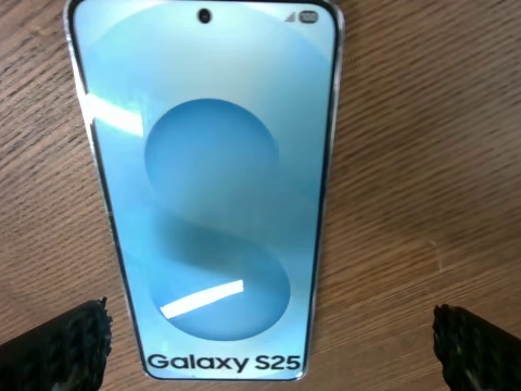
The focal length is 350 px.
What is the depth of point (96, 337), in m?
0.09
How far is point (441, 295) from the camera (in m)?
0.14
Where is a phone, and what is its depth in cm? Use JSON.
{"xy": [207, 75], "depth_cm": 9.4}
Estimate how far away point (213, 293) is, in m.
0.13
